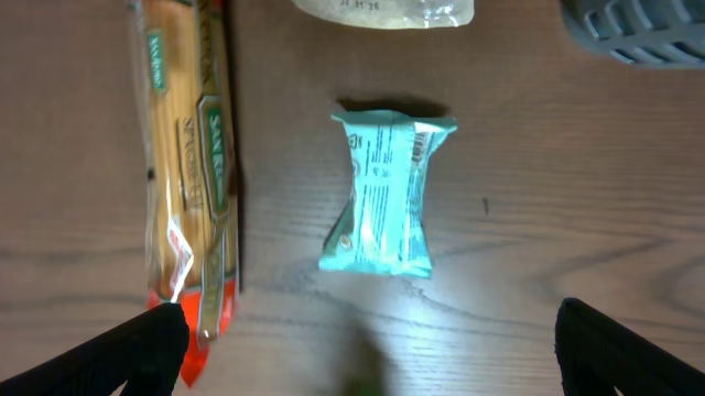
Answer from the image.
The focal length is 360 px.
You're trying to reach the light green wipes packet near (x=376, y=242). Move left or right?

Easy: right.

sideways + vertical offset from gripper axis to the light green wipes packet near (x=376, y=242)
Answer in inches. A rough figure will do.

Shift 1 in right and 3 in down.

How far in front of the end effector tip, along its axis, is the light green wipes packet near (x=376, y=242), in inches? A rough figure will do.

Around 6 in forward.

